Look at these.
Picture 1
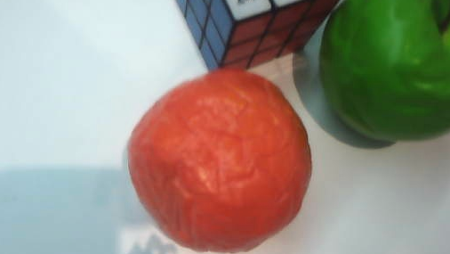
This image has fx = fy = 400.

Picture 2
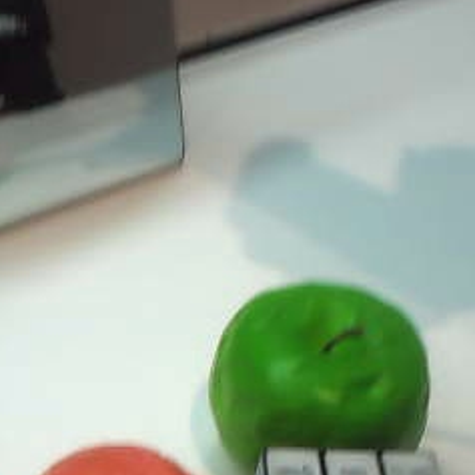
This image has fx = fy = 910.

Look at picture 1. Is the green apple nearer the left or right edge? right
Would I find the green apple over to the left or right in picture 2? right
